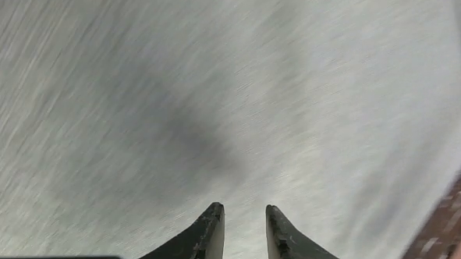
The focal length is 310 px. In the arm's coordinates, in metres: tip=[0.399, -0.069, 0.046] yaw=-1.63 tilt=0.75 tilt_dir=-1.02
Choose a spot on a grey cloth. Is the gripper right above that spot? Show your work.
Grey cloth: pixel (158, 100)
Spot straight below the gripper: (213, 187)
Offset right in the image ≈ -0.026 m
Offset up in the image ≈ 0.052 m
Image right, in the arm's axes = (cos(yaw), sin(yaw)) = (cos(-1.63), sin(-1.63)) = (-0.059, -0.998)
Image up, in the arm's axes = (-sin(yaw), cos(yaw)) = (0.998, -0.059)
Move = offset right * image right + offset up * image up = -0.026 * (-0.059, -0.998) + 0.052 * (0.998, -0.059) = (0.053, 0.023) m
Target = tip + move = (0.399, -0.069) + (0.053, 0.023) = (0.452, -0.046) m
Distance to move = sqrt(0.053^2 + 0.023^2) = 0.058 m
Lined up (within 0.02 m)? 0.058 >= 0.02, so no
